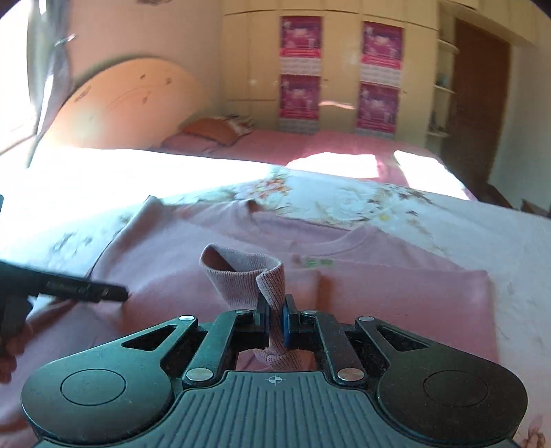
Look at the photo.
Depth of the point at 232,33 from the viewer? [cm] About 189.7 cm
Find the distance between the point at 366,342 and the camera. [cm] About 7.4 cm
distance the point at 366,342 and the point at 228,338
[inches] About 1.7 in
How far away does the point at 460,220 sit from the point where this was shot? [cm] About 33.1 cm
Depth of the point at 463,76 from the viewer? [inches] About 72.9 in
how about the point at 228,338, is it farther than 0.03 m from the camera Yes
